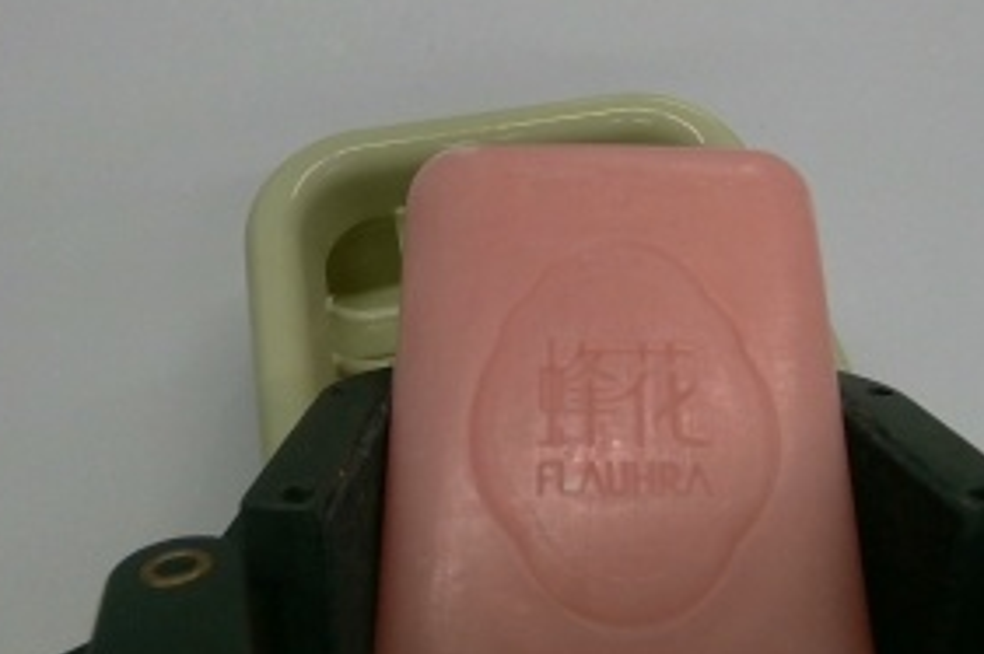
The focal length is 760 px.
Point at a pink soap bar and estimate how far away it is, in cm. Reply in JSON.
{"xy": [628, 645], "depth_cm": 7.3}
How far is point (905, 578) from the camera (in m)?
0.075
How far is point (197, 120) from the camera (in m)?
0.167
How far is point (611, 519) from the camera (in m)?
0.076
